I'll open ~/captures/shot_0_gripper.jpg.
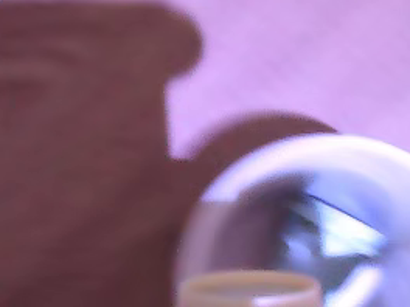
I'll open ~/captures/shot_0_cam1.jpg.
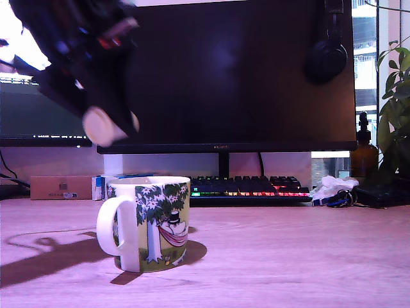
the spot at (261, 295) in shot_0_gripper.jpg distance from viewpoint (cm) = 11.0
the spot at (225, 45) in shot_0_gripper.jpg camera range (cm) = 27.5
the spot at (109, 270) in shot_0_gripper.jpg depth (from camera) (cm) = 25.4
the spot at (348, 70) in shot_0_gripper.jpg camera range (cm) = 27.7
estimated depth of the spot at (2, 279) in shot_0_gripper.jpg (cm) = 25.0
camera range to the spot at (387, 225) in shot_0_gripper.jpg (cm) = 22.5
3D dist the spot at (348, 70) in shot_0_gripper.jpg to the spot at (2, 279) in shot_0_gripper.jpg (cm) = 15.3
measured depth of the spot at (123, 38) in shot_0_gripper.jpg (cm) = 27.2
